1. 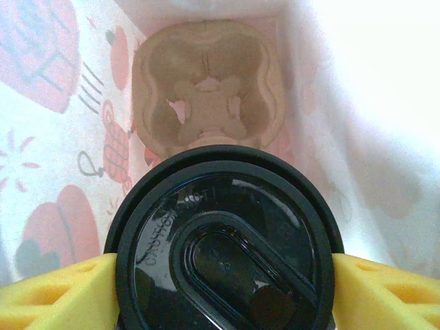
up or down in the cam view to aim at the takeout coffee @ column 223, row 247 up
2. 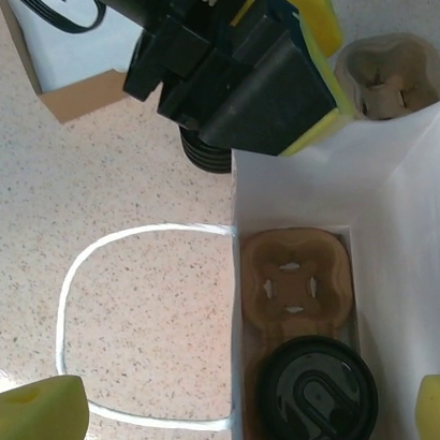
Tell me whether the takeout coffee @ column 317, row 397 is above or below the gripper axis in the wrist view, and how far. down by 0.158 m
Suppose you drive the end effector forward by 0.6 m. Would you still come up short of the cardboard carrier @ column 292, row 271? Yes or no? no
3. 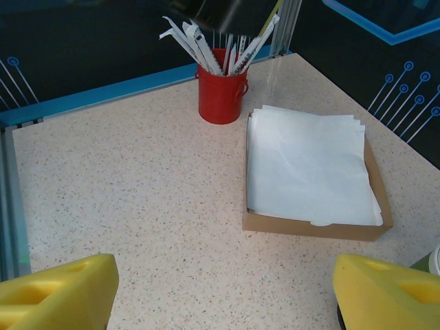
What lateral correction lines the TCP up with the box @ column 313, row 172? right by 0.155 m
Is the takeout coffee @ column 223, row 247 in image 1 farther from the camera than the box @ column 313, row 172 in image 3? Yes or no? no
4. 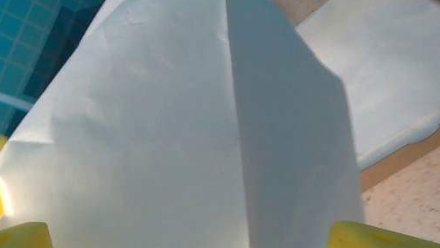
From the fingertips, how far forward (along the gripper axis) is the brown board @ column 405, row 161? approximately 0.233 m
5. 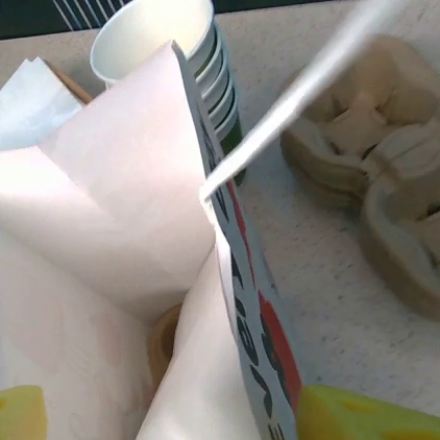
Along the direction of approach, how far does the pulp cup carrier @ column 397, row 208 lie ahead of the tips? approximately 0.192 m
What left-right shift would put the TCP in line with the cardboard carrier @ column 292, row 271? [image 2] right by 0.047 m
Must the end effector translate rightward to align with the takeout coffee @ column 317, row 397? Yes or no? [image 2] yes
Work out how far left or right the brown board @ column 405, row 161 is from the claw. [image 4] right by 0.237 m
